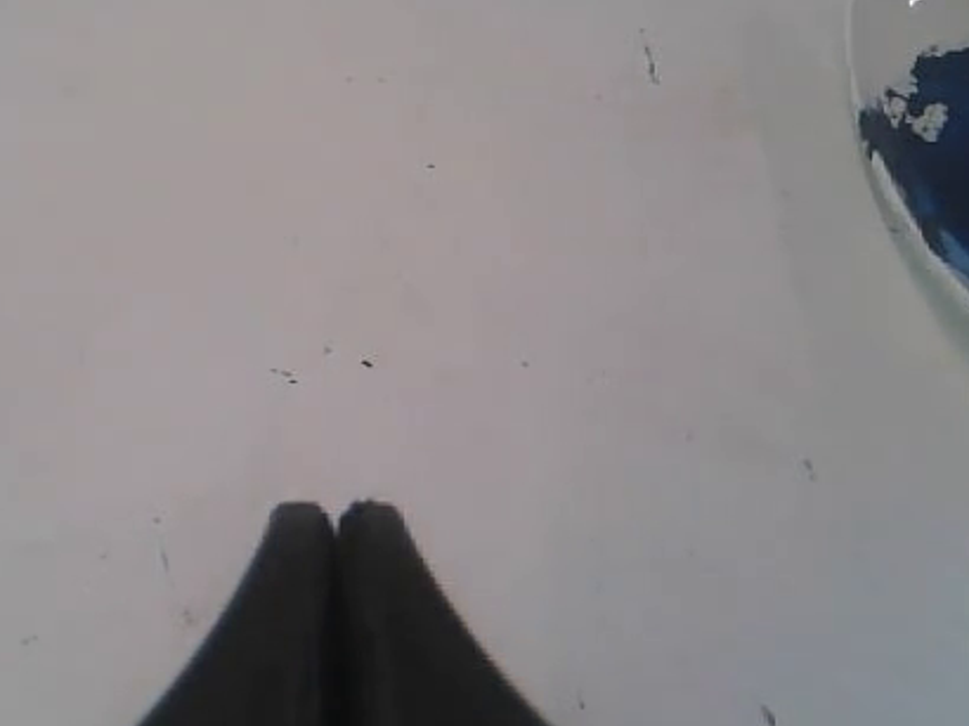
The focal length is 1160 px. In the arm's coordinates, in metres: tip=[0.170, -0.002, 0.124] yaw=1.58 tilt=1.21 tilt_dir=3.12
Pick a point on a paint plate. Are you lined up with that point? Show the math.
Paint plate: pixel (965, 72)
Where the gripper would land, going straight down: below the picture
Offset right in the picture ~ 0.246 m
Offset up in the picture ~ 0.308 m
Picture right, in the arm's axes = (cos(yaw), sin(yaw)) = (cos(1.58), sin(1.58)) = (-0.009, 1.000)
Picture up, in the arm's axes = (-sin(yaw), cos(yaw)) = (-1.000, -0.009)
Move = offset right * picture right + offset up * picture up = 0.246 * (-0.009, 1.000) + 0.308 * (-1.000, -0.009) = (-0.310, 0.243) m
New position = tip + move = (0.170, -0.002) + (-0.310, 0.243) = (-0.140, 0.241) m
Distance to move = sqrt((-0.310)**2 + 0.243**2) = 0.394 m
Lined up (within 0.02 m)? 0.394 >= 0.02, so no
